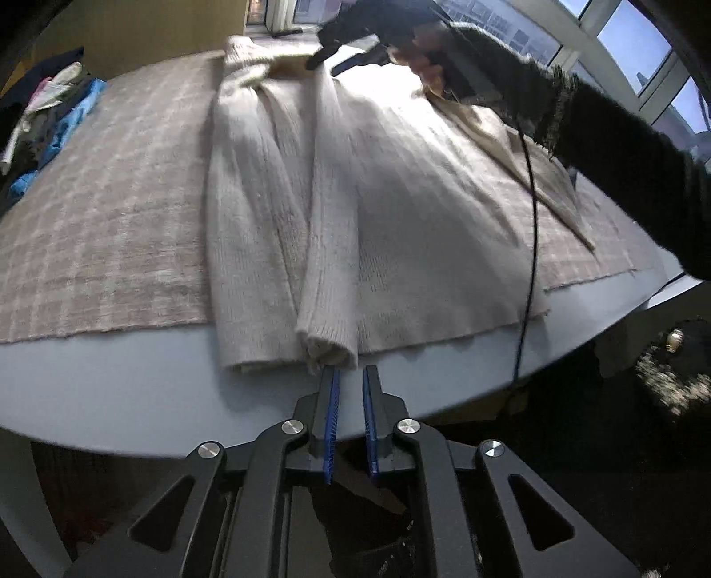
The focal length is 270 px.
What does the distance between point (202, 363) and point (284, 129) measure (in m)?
0.189

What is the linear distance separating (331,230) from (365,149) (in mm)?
103

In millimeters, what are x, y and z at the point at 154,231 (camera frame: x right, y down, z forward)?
(-147, -51, 160)

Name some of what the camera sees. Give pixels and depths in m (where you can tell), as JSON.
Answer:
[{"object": "black cable", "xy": [535, 222]}, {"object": "cream knit sweater", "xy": [400, 213], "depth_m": 0.198}, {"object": "pink checked blanket", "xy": [111, 213]}]

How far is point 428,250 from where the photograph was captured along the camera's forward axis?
0.633 feet

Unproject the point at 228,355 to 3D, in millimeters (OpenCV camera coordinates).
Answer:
(-66, 29, 133)

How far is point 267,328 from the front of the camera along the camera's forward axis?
0.466ft

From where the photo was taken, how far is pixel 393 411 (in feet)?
0.292

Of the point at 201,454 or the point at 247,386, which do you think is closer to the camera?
the point at 201,454

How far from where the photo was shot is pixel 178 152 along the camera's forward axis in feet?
0.627

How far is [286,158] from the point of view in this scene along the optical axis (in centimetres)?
18.3

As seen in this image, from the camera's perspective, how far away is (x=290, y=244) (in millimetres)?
162

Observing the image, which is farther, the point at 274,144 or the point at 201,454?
the point at 274,144

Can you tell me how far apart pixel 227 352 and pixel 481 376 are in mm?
162

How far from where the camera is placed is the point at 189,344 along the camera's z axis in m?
0.141

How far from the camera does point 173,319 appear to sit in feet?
0.470

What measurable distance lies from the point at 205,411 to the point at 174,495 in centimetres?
9.1

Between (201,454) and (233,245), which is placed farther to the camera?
(233,245)
